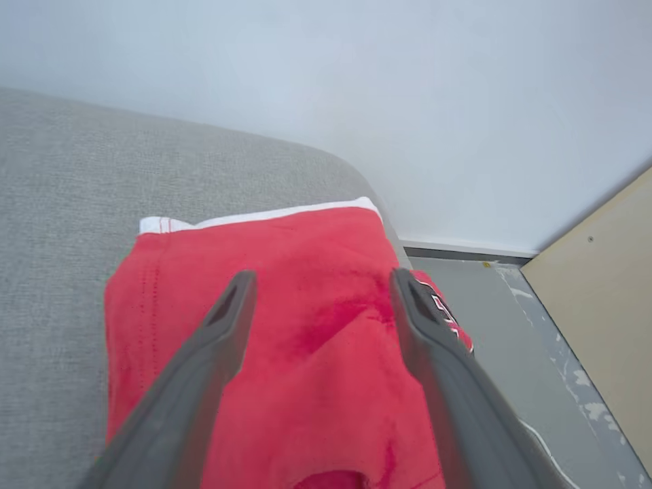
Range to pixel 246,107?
497mm
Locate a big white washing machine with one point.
I can't answer that: there isn't a big white washing machine in the photo.
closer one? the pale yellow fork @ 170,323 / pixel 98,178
The camera can't see the pale yellow fork from here.
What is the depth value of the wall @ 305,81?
489mm
